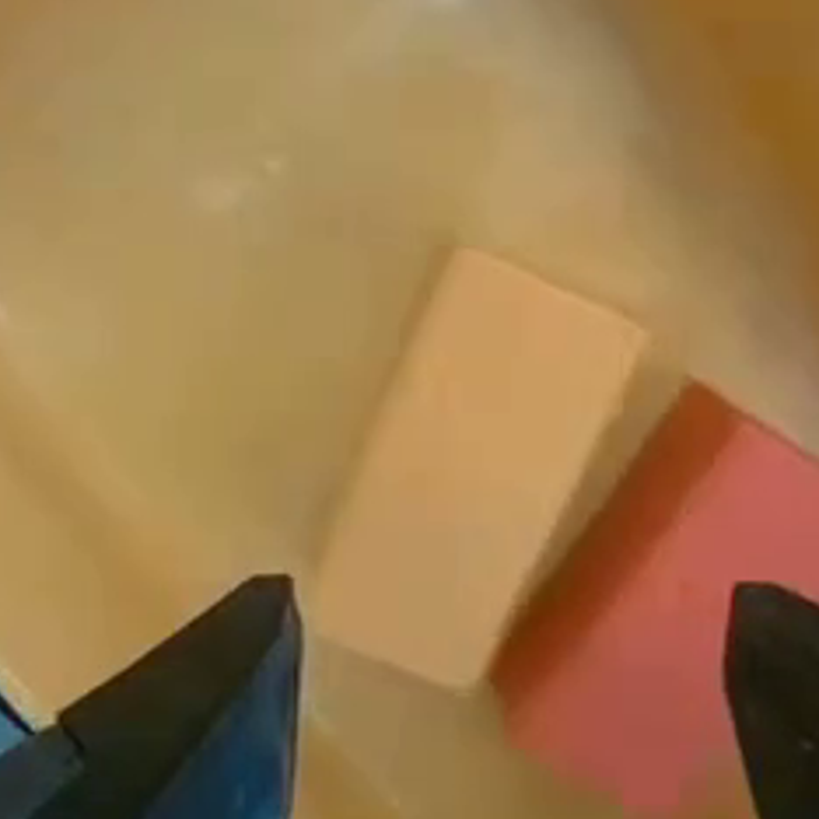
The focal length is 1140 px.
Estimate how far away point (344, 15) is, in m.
0.17
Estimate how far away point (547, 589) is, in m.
0.19
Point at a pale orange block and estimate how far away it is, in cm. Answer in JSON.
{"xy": [474, 463], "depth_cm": 16.8}
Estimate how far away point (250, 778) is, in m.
0.09
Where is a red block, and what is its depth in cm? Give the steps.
Location: (694, 603)
Opposite edges: (567, 769), (798, 453)
Apparent size = √((798 - 567)² + (769 - 453)²) = 391 px
True size ≈ 6.0 cm
Depth = focal length × true size / apparent size = 1140 × 6.0 / 391 = 17.5 cm
